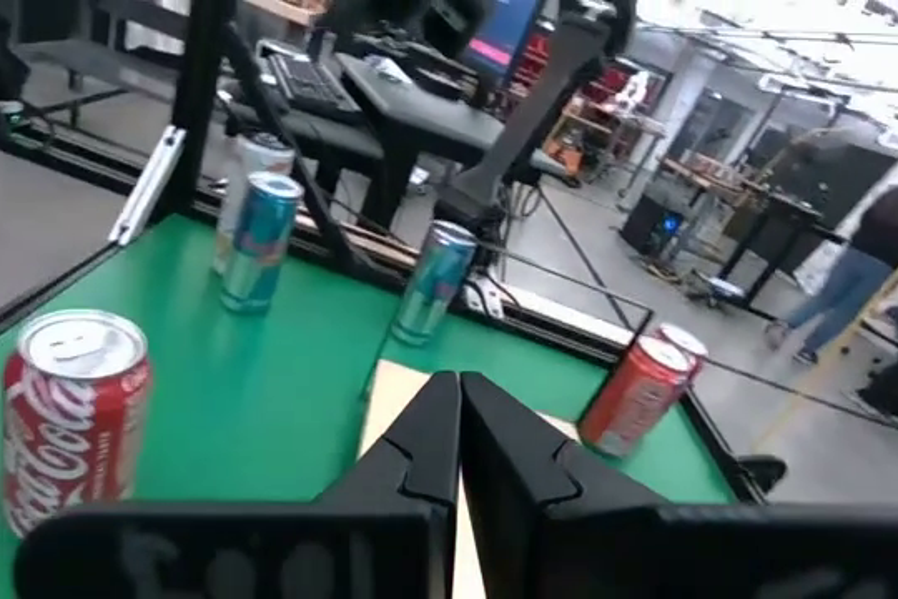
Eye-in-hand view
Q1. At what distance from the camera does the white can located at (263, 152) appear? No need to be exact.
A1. 521 millimetres

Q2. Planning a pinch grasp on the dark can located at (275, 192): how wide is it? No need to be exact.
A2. 51 millimetres

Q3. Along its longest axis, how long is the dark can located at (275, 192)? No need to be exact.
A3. 142 millimetres

